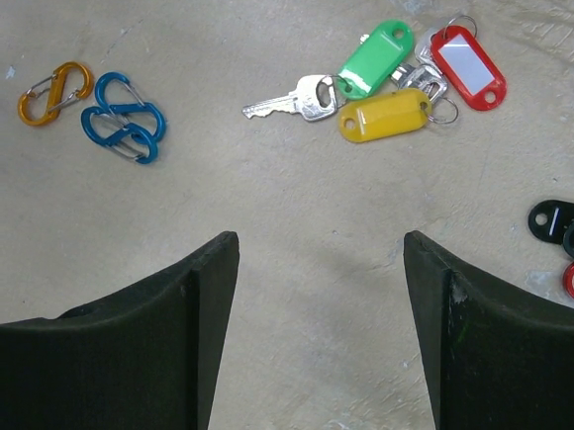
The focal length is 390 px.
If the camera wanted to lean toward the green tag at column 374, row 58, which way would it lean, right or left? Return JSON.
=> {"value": "right"}
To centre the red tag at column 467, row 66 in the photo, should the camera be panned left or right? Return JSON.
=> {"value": "right"}
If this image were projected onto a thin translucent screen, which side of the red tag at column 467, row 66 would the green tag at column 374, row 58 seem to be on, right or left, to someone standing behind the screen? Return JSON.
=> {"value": "right"}
